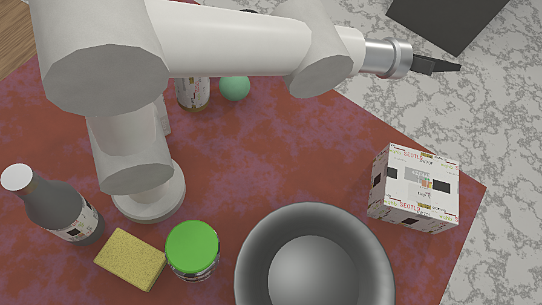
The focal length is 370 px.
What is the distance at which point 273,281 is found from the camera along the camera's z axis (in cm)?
59.7

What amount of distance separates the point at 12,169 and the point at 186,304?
1.032 feet

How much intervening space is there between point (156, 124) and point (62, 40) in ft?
0.741

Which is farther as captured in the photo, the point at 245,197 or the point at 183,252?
the point at 245,197

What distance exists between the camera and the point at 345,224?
64.3 centimetres

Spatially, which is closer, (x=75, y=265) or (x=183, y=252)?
(x=183, y=252)

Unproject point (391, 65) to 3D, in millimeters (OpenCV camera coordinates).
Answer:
(171, -125, 529)

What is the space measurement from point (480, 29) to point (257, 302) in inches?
76.63

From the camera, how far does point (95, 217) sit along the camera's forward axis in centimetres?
54.9

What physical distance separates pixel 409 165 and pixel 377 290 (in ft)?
0.706

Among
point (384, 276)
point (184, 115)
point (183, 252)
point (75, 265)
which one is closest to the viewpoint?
point (183, 252)

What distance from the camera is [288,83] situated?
46.1 centimetres

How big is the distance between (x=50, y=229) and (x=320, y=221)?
40.4 cm

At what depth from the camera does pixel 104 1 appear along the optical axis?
25.9 centimetres

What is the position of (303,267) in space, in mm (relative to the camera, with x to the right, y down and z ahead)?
(54, 191, 613)

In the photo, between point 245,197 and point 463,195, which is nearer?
point 245,197

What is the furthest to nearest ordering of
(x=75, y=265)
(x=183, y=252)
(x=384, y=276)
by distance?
(x=384, y=276)
(x=75, y=265)
(x=183, y=252)

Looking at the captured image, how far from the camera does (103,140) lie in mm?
391

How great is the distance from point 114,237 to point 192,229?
5.58 inches

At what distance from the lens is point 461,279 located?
5.223 feet

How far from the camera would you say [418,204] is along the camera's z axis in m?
0.611

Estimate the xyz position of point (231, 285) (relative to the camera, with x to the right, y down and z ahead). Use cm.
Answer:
(-6.2, 21.2, 58.9)

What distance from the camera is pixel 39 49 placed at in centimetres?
25.8
